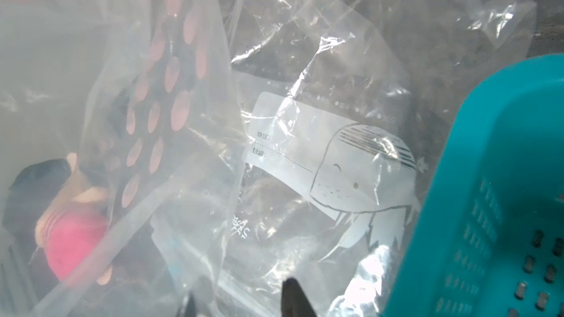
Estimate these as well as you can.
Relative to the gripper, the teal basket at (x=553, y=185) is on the right.
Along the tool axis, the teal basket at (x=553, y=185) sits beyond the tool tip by 2.4 in.
